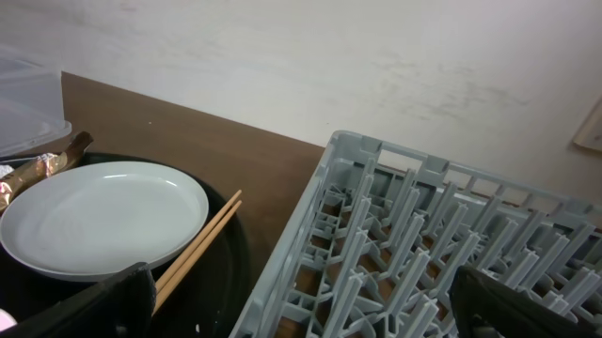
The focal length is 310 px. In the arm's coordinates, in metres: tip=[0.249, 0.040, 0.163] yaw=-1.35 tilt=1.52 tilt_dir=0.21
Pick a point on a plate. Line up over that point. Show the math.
Plate: at (114, 215)
Where the gripper would land: below the picture
Error right in the picture ≈ -0.177 m
Error up in the picture ≈ 0.205 m
Picture right, in the arm's axes = (cos(yaw), sin(yaw)) = (cos(-1.35), sin(-1.35)) = (0.219, -0.976)
Picture up, in the arm's axes = (-sin(yaw), cos(yaw)) = (0.976, 0.219)
Move = error right × picture right + error up × picture up = -0.177 × (0.219, -0.976) + 0.205 × (0.976, 0.219) = (0.161, 0.218) m
Target = tip + move = (0.249, 0.040) + (0.161, 0.218) = (0.410, 0.258) m
Length of the move = √(0.161² + 0.218²) = 0.271 m
Lined up before the move (within 0.02 m)? 0.271 ≥ 0.02, so no
